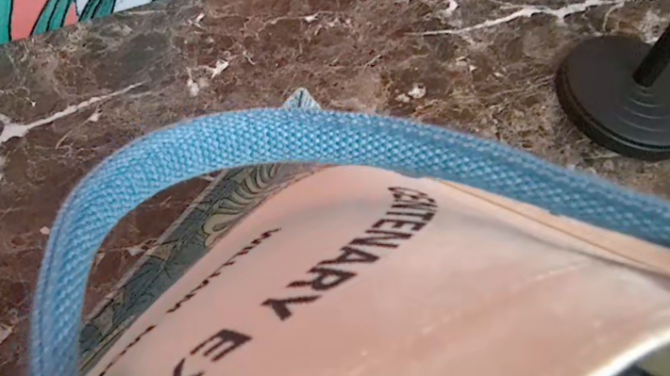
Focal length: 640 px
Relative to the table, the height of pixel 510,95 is 0.0 centimetres.
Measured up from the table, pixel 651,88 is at 2.0 centimetres.
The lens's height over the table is 36.8 centimetres.
